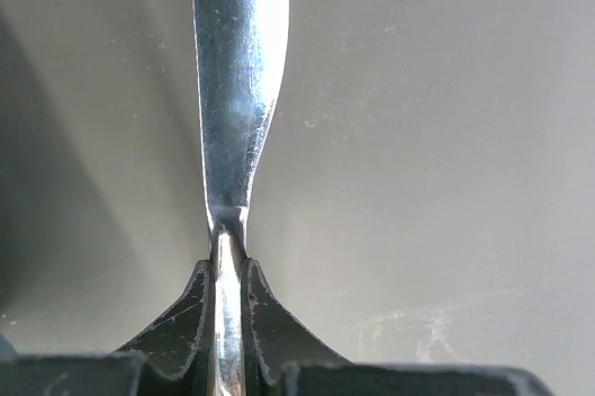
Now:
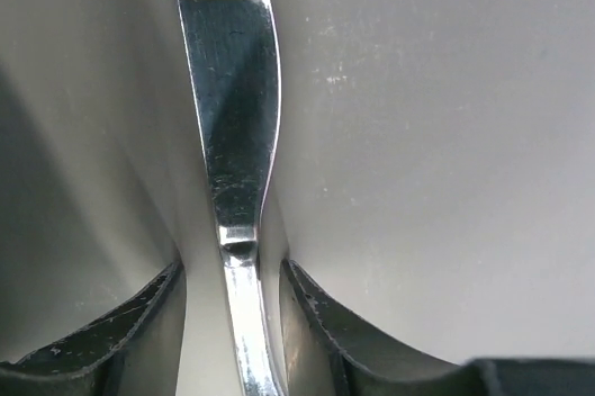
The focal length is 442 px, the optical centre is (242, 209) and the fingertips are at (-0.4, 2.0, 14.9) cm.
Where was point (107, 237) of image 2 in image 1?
[98, 175]
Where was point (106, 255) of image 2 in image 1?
[98, 194]
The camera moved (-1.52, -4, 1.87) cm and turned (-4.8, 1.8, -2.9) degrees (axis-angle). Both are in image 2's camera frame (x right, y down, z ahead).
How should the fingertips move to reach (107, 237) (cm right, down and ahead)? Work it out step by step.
Match in image 1: (98, 175)
Lens distortion: small
Without the rotation = (98, 175) rotated by (4.8, -1.8, 2.9) degrees = (84, 129)
Parallax in y = 129 - 237 = -108 px
Pixels from centre = 129 - 209 = -80 px
Depth = (focal length · move down - pixels from centre · move ahead) / parallax = (442 · (-4) - (-80) · 1.87) / (-108) = (-1768 - (-149.6)) / (-108) = -1618.4 / (-108) = 15.0 cm
Right of the camera = (x - centre x) · depth / focal length = (107 - 242) · 15.0 / 442 = -4.6 cm
Down from the camera = (y - centre y) · depth / focal length = (237 - 209) · 15.0 / 442 = 1.0 cm
Offset = (right, down, depth) - fingertips = (-4.6, 1.0, 15.0) - (-0.4, 2.0, 14.9) = (-4.2, -1.0, 0.1) cm
Between the fingers? maybe
